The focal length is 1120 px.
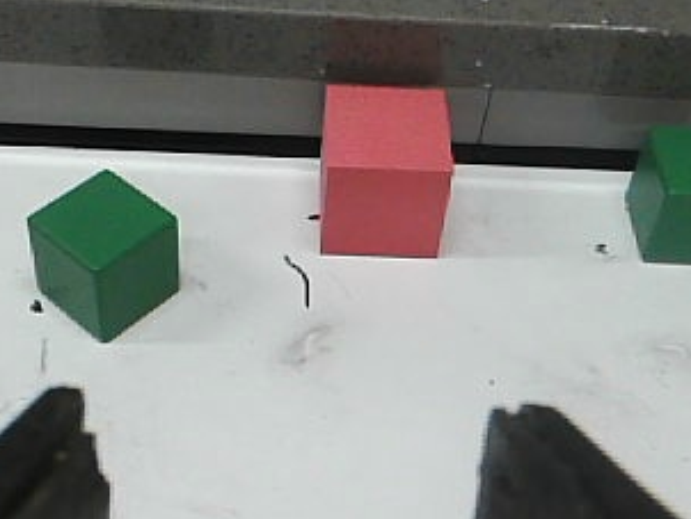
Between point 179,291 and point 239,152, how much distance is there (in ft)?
0.343

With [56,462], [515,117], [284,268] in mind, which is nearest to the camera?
[56,462]

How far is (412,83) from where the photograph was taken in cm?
56.5

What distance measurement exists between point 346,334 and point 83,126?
0.193 meters

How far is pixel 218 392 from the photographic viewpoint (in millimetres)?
495

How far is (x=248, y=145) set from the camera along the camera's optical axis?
0.605m

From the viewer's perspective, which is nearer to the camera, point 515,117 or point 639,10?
point 639,10

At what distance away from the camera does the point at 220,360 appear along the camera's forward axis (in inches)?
19.96

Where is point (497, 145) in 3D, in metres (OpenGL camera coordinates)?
(0.083, 0.063, -0.614)

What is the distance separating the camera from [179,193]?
578 millimetres

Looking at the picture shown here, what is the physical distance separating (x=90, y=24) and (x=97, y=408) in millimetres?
186

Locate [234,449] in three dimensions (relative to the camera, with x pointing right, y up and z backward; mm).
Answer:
(-47, -80, -476)

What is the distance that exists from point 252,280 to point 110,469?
0.120m

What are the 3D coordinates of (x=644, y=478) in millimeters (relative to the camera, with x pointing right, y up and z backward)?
(125, -92, -482)

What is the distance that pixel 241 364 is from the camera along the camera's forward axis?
506 mm

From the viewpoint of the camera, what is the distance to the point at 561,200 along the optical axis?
0.595 metres

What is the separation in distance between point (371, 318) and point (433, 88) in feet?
0.409

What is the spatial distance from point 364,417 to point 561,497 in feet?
1.295

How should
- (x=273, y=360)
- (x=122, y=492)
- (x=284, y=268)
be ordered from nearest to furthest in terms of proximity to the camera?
(x=122, y=492) < (x=273, y=360) < (x=284, y=268)

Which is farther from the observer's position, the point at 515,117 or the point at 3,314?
the point at 515,117

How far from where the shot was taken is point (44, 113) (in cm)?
59.1

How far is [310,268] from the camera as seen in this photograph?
0.548 m

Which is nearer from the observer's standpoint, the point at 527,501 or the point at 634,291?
the point at 527,501
